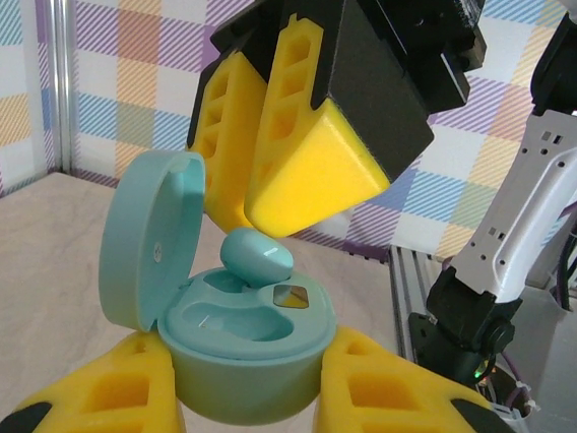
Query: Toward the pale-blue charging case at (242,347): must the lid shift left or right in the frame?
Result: right
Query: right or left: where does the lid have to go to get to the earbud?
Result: right
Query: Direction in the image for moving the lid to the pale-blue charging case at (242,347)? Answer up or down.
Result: down
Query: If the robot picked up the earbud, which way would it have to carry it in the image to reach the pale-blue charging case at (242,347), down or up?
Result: down
